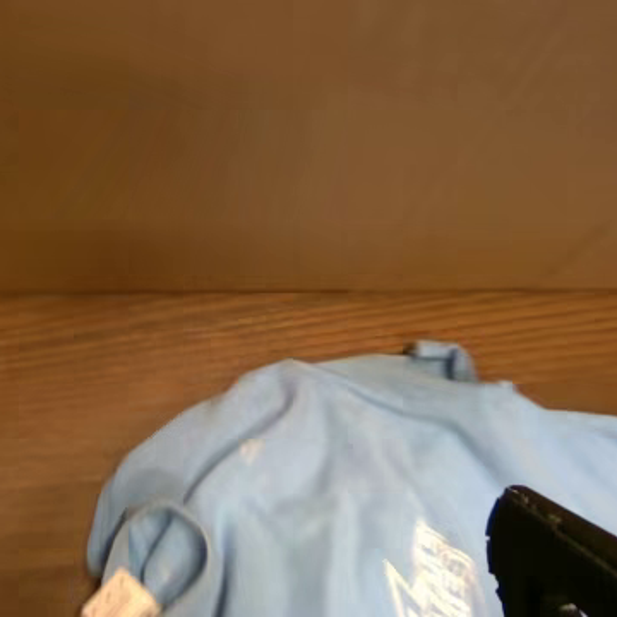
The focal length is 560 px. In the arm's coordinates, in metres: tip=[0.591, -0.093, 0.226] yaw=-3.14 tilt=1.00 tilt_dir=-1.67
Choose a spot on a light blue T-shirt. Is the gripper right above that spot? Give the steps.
Light blue T-shirt: pixel (297, 506)
Going straight down, the gripper lands at: (166, 594)
Gap right in the image ~ 0.072 m
Gap up in the image ~ 0.047 m
Image right, in the arm's axes = (cos(yaw), sin(yaw)) = (cos(-3.14), sin(-3.14)) = (-1.000, -0.002)
Image up, in the arm's axes = (-sin(yaw), cos(yaw)) = (0.002, -1.000)
Move = gap right * image right + gap up * image up = 0.072 * (-1.000, -0.002) + 0.047 * (0.002, -1.000) = (-0.072, -0.047) m
Target = tip + move = (0.591, -0.093) + (-0.072, -0.047) = (0.519, -0.140) m
Length of the move = sqrt((-0.072)**2 + (-0.047)**2) = 0.086 m
Lined up (within 0.02 m)? 0.086 >= 0.02, so no
